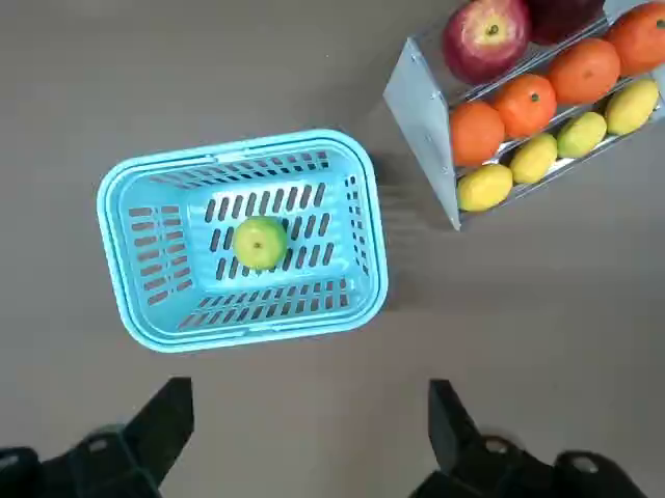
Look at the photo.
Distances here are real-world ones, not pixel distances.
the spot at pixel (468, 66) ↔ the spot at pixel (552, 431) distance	607 mm.
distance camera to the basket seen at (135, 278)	494 mm.
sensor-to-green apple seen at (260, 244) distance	577 mm.
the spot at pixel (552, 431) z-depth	669 mm.
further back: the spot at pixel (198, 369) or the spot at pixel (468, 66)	The spot at pixel (198, 369).
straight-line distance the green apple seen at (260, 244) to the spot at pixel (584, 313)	525 mm.
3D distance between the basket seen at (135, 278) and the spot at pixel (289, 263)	233 mm.
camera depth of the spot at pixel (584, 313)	644 mm.
